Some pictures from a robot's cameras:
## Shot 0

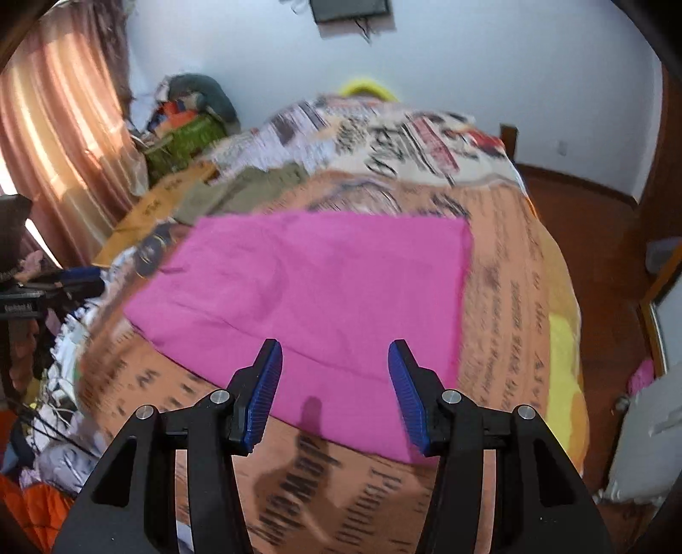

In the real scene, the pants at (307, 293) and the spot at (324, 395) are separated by 9 cm, point to point.
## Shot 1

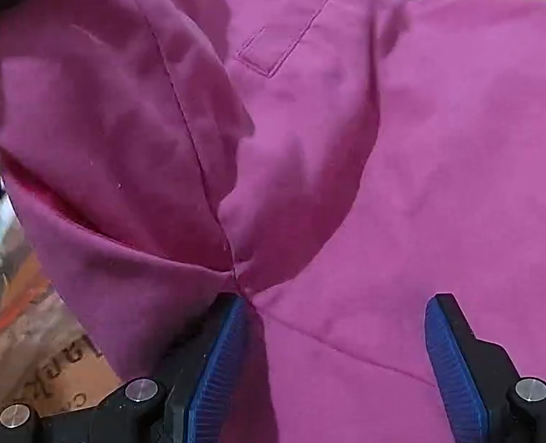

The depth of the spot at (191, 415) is 7 cm.
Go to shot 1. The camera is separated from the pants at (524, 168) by 12 cm.
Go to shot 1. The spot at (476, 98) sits 15 cm from the camera.
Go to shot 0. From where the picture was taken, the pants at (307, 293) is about 23 cm away.
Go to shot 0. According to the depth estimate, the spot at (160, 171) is 138 cm from the camera.
